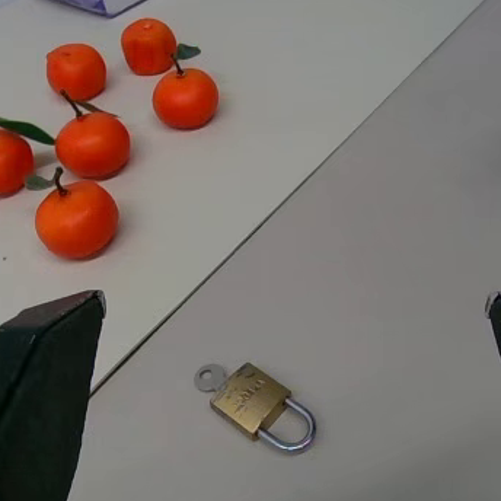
1. Width across the small silvery key seen at [251, 398], please. I need it in cm. Round it.
approximately 2 centimeters
2. What distance is the small silvery key seen at [251, 398] from the camera at? I need it in cm. Round it.
approximately 22 centimeters
